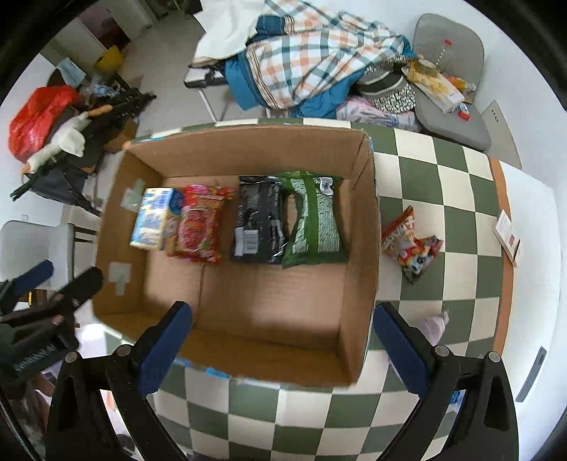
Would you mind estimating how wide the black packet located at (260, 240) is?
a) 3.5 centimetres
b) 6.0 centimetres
b) 6.0 centimetres
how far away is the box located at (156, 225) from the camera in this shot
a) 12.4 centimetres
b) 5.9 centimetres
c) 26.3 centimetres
c) 26.3 centimetres
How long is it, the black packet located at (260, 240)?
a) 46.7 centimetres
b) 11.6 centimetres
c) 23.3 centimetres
b) 11.6 centimetres
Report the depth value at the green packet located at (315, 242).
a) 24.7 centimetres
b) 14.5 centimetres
a) 24.7 centimetres
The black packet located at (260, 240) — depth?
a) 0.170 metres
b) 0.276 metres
b) 0.276 metres
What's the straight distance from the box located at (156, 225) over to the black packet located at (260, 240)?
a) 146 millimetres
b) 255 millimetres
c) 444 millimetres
a) 146 millimetres
